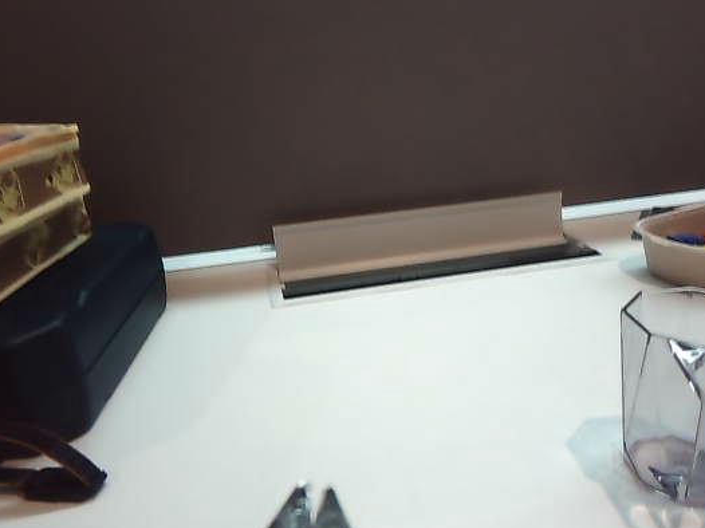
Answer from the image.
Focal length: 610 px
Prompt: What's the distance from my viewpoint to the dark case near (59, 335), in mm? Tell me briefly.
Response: The depth is 419 mm.

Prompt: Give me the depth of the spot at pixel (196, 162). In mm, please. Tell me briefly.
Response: Estimated at 703 mm.

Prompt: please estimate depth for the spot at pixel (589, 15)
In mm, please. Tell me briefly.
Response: 720 mm.

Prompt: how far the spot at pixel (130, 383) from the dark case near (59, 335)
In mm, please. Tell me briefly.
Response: It's about 102 mm.

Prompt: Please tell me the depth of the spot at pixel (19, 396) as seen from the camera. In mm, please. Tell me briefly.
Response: I'd say 406 mm.

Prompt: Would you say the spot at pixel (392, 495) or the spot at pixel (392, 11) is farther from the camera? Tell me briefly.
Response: The spot at pixel (392, 11) is farther.

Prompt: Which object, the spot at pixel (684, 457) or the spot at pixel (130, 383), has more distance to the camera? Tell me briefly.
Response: My answer is the spot at pixel (130, 383).

